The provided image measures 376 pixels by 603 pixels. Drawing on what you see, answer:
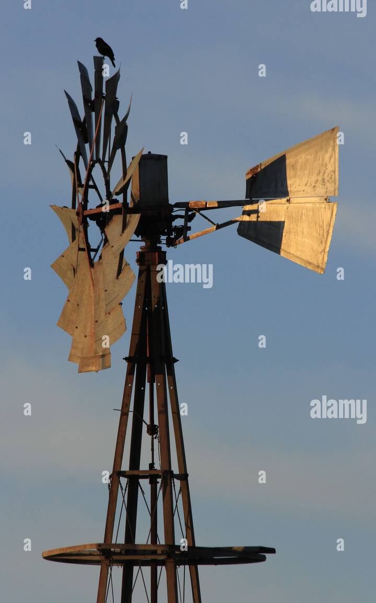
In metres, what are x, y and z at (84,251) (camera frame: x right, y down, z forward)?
(-2.70, -1.29, 50.62)

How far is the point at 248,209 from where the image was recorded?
168 feet

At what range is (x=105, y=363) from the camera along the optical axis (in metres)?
48.5

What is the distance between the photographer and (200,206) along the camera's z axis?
50810 millimetres

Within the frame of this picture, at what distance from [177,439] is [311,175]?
768 cm

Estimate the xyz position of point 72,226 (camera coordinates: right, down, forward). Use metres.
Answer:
(-3.07, -1.99, 51.34)

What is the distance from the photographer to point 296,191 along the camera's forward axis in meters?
50.5

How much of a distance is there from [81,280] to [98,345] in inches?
94.7

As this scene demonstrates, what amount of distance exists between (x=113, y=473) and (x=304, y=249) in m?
7.62

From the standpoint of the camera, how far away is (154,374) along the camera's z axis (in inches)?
1998

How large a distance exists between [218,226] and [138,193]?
2.27m

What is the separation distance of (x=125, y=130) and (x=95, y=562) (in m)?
11.3

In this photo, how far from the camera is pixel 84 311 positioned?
164 feet

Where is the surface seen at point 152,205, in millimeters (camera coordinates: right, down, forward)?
(-946, -2521, 50901)

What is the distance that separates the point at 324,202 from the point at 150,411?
714 cm

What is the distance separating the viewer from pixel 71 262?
5099 centimetres

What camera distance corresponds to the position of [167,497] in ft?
162

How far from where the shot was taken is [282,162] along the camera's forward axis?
5094 cm
